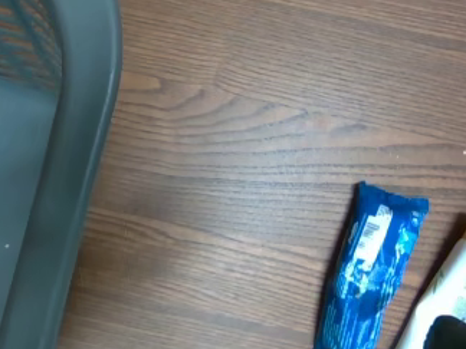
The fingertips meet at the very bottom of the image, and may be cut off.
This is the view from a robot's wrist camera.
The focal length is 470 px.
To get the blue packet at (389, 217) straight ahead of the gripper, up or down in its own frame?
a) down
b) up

a)

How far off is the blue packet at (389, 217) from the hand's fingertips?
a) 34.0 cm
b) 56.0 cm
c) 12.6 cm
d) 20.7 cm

a)

